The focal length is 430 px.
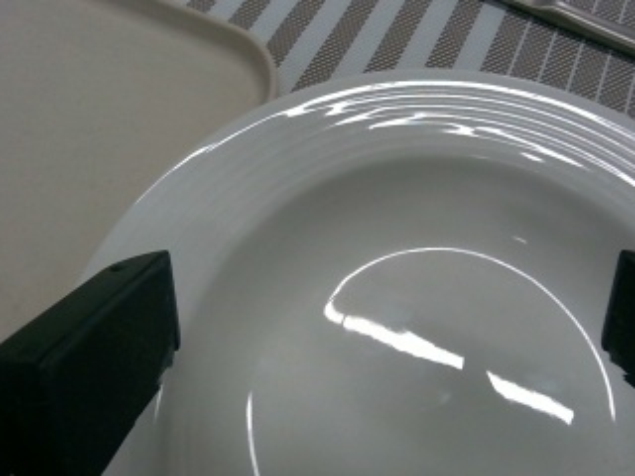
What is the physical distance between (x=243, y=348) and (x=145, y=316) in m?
0.06

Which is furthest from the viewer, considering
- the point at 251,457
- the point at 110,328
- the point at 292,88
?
the point at 292,88

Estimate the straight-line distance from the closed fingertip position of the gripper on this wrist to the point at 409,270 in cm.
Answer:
3.3

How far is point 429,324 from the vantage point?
5.35 inches

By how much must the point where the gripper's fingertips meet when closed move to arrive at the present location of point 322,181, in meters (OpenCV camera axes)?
(-0.015, -0.026, 0.022)

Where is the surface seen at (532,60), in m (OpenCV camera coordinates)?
(0.095, -0.079, 0.184)

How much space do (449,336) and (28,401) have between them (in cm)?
11.1

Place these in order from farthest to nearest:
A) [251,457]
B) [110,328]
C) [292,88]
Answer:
[292,88], [251,457], [110,328]

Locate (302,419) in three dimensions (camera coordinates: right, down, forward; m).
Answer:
(-0.004, 0.054, 0.127)

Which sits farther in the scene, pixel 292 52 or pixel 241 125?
pixel 292 52

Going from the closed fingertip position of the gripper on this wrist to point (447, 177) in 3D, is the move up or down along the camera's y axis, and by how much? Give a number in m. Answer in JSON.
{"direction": "up", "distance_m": 0.028}

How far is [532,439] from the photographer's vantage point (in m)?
0.12

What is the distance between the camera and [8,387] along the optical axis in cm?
5.7

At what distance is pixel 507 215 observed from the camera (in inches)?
5.46

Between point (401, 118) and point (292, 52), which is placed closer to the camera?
point (401, 118)

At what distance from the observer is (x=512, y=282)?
0.455 ft

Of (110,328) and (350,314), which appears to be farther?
(350,314)

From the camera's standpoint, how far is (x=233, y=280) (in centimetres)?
12.7

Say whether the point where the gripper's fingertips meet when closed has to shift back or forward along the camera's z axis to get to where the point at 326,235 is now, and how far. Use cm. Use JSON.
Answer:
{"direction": "forward", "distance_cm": 2.8}

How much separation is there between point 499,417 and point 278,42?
0.17 metres

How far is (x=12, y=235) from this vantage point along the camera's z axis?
159mm

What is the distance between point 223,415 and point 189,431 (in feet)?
0.04

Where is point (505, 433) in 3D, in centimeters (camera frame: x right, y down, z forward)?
(5.6, 5.8, 12.4)

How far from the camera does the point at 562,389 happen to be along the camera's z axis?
12.7cm

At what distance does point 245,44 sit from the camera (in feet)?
0.58

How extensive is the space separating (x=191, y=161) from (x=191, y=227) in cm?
2.0
